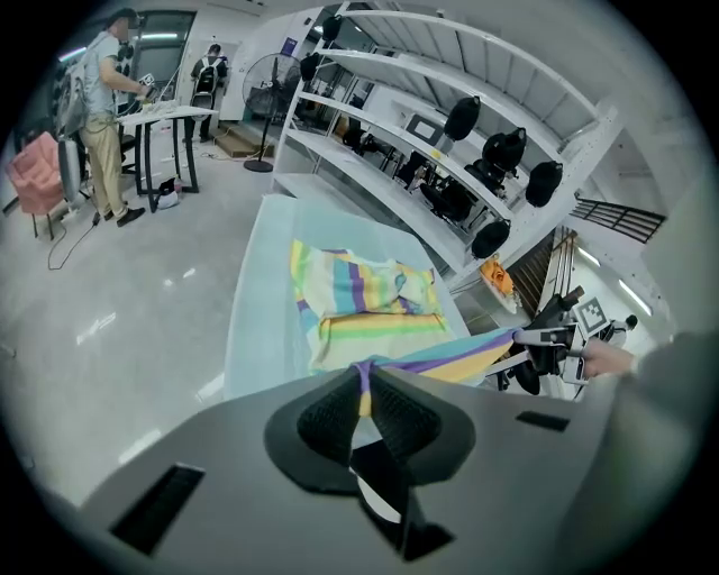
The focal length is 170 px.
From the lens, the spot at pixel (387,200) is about 106.3 centimetres away.
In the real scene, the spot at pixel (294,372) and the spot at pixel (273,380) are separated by 3.3 centimetres, point to point.
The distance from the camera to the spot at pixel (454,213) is 158.9 centimetres.
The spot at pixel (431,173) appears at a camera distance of 179.0 centimetres.
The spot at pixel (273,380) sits 20.5 centimetres from the camera.
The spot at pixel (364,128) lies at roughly 210.4 centimetres from the camera.
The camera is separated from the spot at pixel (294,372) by 22.7 centimetres.
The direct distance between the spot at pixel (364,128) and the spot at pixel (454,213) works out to 203.2 centimetres.
